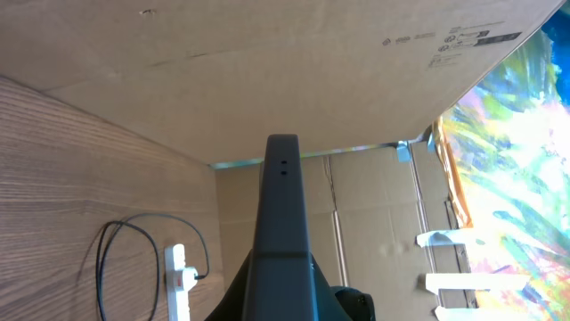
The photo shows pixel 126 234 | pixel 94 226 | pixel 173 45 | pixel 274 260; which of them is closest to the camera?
pixel 274 260

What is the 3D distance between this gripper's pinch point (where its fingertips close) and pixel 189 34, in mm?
337

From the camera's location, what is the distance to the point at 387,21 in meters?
0.378

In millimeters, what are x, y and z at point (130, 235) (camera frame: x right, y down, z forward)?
(-311, 149, 575)

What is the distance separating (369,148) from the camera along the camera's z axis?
1079mm

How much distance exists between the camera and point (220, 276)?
3.382 feet

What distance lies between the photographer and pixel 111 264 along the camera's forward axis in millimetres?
514

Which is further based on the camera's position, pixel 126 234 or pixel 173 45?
pixel 126 234

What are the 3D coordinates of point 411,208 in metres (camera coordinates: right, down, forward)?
(0.448, 0.167, 1.024)

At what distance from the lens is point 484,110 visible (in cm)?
105.8

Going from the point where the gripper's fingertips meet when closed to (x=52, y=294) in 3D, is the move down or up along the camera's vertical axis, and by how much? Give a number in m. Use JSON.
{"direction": "down", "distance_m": 0.150}

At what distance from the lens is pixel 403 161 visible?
1053 mm

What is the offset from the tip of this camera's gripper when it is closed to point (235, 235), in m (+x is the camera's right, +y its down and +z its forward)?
(-0.189, 0.249, 1.000)

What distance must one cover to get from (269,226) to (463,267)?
1131 millimetres

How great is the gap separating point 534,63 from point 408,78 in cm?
91.3

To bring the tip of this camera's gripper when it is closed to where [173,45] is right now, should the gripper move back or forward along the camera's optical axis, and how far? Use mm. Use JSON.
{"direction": "forward", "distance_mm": 272}

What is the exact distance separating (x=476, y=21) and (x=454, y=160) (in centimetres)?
74.3

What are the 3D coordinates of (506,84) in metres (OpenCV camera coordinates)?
(0.827, -0.287, 1.073)

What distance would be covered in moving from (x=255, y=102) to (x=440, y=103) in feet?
1.547

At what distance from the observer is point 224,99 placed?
1.752ft

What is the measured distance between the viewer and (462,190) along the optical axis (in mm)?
1013

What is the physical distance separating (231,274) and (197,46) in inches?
35.57

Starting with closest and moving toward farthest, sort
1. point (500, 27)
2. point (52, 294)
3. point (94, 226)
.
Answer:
point (52, 294)
point (500, 27)
point (94, 226)

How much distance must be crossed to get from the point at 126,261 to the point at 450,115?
110.8 cm

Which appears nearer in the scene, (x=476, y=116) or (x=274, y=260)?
(x=274, y=260)

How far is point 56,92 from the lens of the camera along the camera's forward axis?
42.9 cm

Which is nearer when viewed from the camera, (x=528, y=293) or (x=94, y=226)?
(x=94, y=226)
